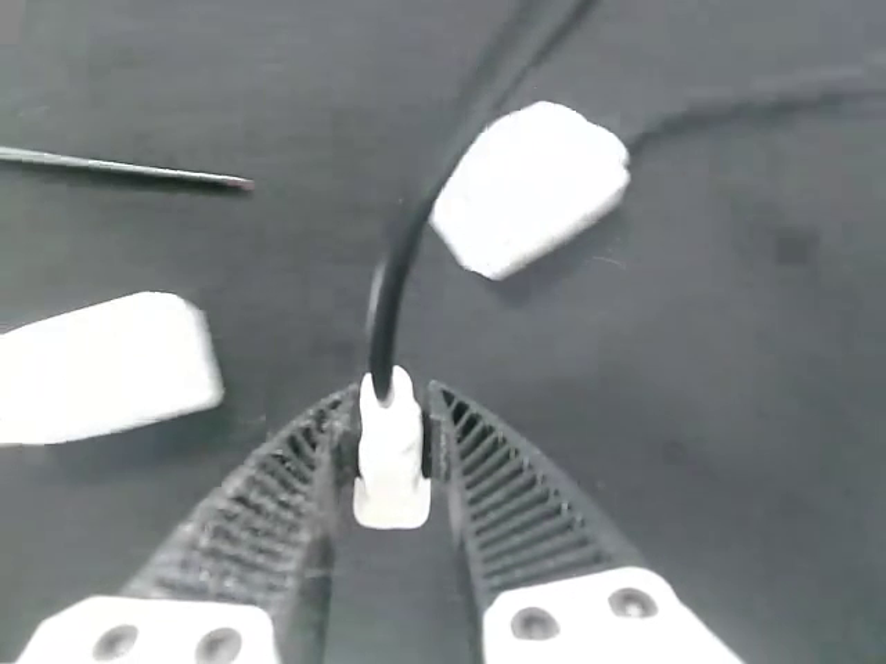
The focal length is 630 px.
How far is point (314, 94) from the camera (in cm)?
20.2
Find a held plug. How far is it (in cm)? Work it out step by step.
Position in the image: (389, 458)
Opposite edges: (359, 447), (421, 447)
Size in pixels = 421 - 359 = 62 px
Actual size ≈ 1.2 cm
Distance from the camera = focal length · actual size / size in pixels = 630 · 1.2 / 62 = 12.2 cm
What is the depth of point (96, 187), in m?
0.192
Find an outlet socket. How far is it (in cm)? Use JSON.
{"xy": [533, 188], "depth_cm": 17.6}
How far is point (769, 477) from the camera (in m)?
0.173
